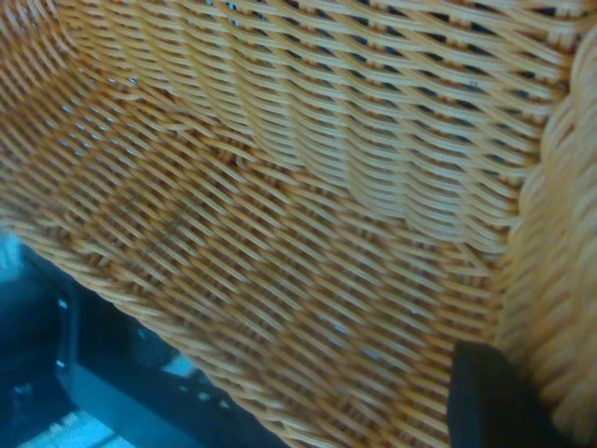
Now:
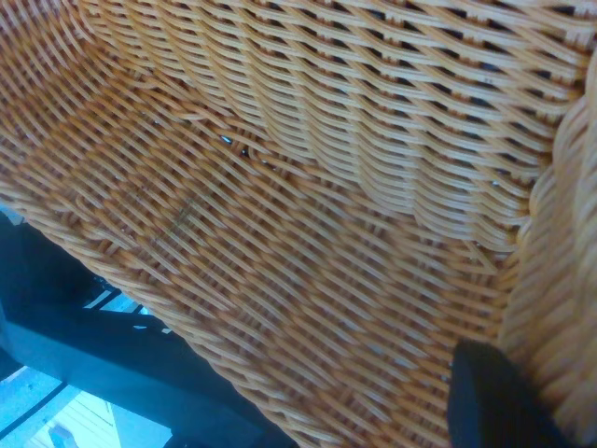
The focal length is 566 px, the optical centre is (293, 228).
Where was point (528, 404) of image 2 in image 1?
on the gripper
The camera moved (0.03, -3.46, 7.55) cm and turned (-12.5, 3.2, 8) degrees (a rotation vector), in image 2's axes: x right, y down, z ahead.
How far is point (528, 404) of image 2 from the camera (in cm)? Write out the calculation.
Match in image 1: it moves with the camera, so can't triangulate
Estimated depth ≈ 9.3 cm
